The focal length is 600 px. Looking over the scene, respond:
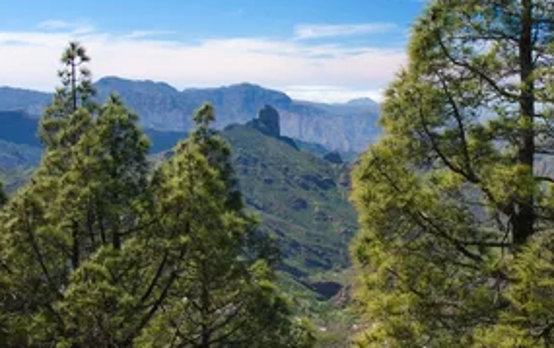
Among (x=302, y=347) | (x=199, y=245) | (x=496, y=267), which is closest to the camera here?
(x=496, y=267)

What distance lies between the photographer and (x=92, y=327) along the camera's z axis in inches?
552

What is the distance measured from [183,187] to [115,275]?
2379mm

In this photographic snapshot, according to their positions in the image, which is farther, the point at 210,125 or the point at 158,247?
the point at 210,125

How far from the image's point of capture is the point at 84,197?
48.4 ft

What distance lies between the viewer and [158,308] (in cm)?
1603

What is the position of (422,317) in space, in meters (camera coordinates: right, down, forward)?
(2.81, 2.74, 11.49)

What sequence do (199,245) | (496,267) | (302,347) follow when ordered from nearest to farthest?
(496,267)
(199,245)
(302,347)

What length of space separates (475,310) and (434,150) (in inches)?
122

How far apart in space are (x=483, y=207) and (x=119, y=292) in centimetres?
777

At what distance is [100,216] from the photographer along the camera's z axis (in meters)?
15.3

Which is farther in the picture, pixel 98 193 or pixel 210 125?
pixel 210 125

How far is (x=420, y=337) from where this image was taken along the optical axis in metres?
11.7

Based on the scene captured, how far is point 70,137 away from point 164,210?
3.67 m

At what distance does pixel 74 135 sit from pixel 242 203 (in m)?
5.14

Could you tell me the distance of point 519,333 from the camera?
9.88 meters

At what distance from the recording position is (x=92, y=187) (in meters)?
14.8

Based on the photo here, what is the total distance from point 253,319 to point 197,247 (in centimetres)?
392

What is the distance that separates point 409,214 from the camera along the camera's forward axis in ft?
36.8

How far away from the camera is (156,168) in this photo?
16.5 meters

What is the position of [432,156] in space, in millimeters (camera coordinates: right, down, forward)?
(3098, -335, 11628)

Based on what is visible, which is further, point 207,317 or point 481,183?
point 207,317

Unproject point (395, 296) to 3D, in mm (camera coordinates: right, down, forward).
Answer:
(2277, 2311, 11455)
